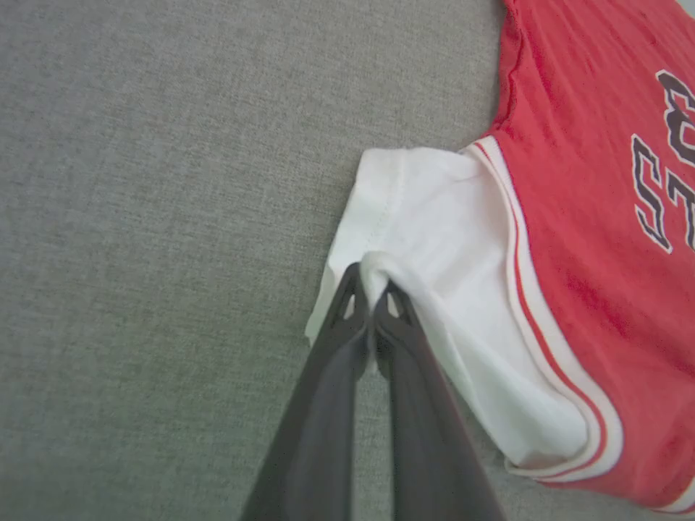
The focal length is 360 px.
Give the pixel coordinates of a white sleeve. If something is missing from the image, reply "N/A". (431, 210)
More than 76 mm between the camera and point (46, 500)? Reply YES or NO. YES
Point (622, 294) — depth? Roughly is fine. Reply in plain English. Looks like 155 mm.
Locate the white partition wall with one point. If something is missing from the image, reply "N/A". N/A
